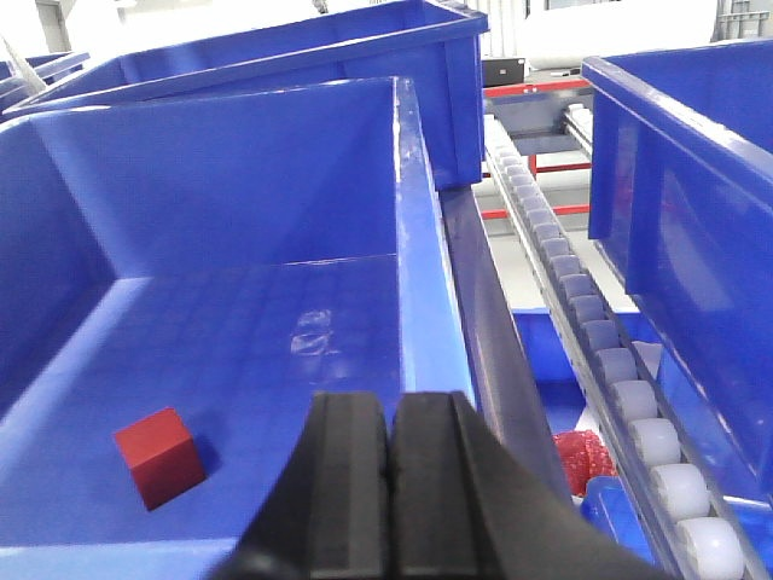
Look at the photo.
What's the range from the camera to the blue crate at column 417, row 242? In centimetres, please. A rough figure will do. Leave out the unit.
24

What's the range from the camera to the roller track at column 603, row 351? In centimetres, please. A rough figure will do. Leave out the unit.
43

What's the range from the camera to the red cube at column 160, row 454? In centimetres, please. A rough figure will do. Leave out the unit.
33

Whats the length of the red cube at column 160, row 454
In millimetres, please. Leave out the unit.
48

